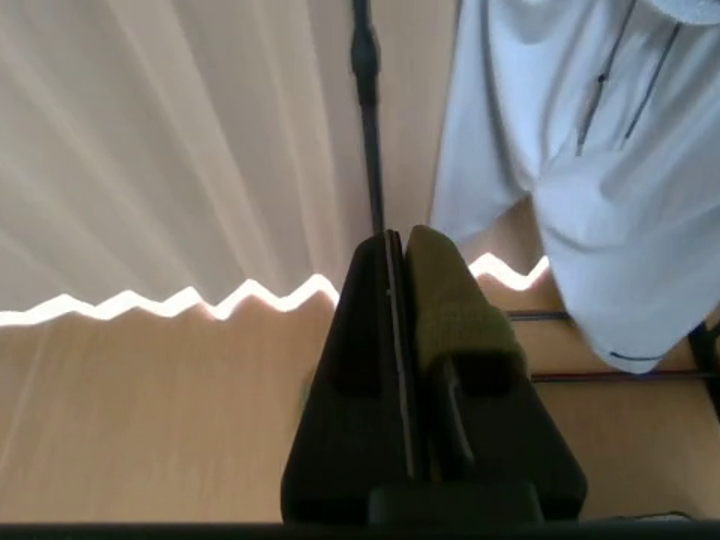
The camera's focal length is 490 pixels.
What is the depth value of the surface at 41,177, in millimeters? Depth: 877 mm.
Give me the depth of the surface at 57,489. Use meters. Roughly 1.136 m from the viewpoint.
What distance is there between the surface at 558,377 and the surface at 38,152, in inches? About 45.6 in apart.
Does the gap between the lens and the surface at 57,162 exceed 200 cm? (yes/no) no
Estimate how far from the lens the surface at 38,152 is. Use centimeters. Its depth is about 82.4 cm.
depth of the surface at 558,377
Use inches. About 45.4 in from the camera.
